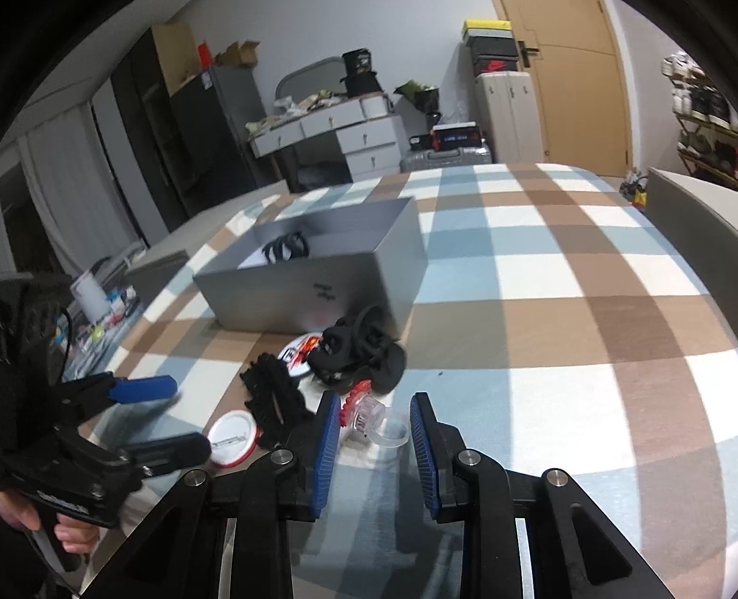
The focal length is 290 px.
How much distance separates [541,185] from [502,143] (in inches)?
49.80

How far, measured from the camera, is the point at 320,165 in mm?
1995

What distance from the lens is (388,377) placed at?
158 mm

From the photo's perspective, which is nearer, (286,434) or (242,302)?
(286,434)

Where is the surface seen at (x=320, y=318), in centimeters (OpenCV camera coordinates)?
(-3.3, 1.3, 20.2)

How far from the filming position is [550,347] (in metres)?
0.147

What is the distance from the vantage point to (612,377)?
116 mm

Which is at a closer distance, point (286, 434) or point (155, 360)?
point (286, 434)

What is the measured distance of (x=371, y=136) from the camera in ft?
5.092

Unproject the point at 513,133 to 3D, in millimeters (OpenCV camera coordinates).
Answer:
(762, -914, 1274)

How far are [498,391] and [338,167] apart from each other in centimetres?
208.8

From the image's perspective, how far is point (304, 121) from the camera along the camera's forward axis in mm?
1548

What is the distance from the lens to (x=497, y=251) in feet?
0.803

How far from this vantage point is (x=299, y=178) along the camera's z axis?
6.469 ft

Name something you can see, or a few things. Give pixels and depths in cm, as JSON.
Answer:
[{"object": "counter", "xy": [560, 279], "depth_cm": 19.1}, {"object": "long black comb-like clip", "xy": [274, 399], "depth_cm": 16.2}]

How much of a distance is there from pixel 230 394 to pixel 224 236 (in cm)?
43.0

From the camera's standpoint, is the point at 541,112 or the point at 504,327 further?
the point at 541,112

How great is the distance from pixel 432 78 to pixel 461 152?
87.1 cm
